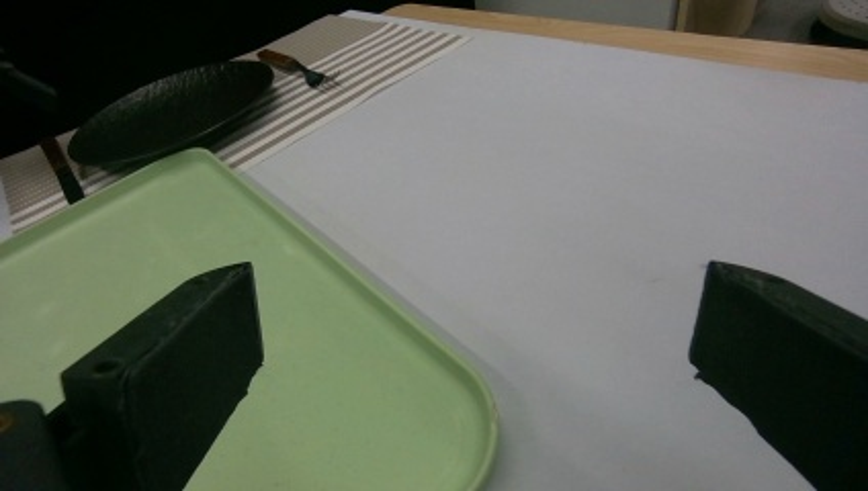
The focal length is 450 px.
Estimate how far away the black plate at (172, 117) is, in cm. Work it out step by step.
True size ~ 20.3 cm
Edge pixels: (68, 150), (270, 82)
Apparent size = sqrt((270 - 68)**2 + (150 - 82)**2) = 213 px
Distance = focal length * true size / apparent size = 450 * 20.3 / 213 = 42.9 cm
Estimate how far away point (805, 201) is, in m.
0.228
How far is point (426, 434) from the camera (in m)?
0.175
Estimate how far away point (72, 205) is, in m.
0.354
